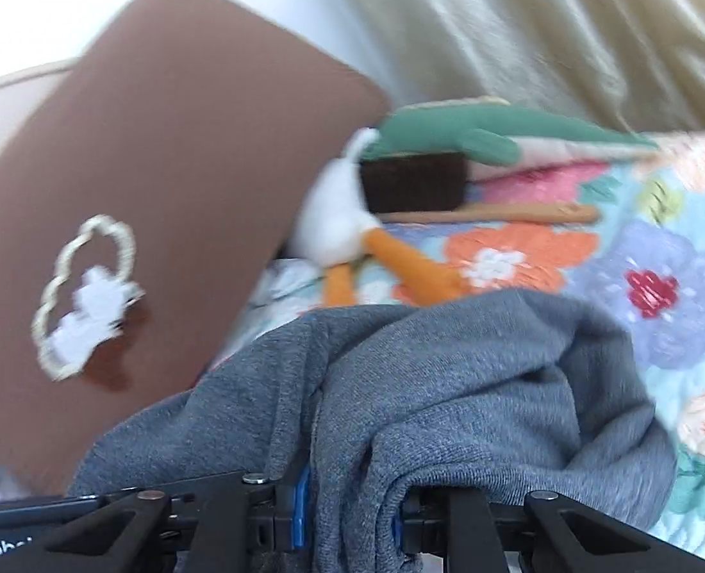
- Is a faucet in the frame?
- Nope
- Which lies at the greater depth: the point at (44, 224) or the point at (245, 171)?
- The point at (245, 171)
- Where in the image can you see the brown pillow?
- (169, 192)
